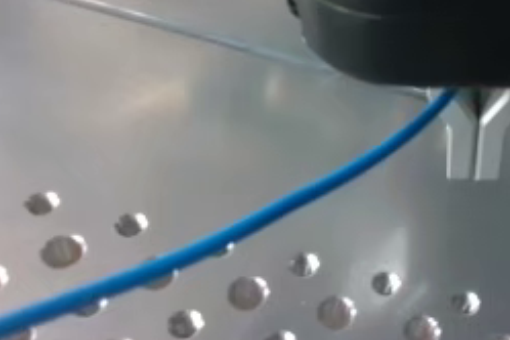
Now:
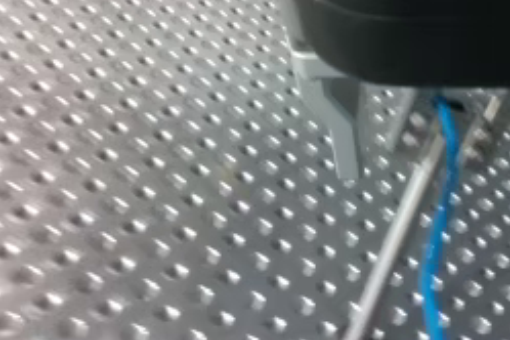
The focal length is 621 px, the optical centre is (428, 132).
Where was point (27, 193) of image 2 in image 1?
out of view
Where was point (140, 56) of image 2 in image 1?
out of view
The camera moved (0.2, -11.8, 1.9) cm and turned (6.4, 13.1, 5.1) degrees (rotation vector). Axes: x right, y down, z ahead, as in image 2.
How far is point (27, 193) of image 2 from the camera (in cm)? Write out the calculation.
Same point in image 1: out of view, so can't triangulate
Estimated depth ≈ 25.4 cm
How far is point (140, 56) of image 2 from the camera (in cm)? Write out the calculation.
Same point in image 1: out of view, so can't triangulate
Estimated depth ≈ 34.7 cm
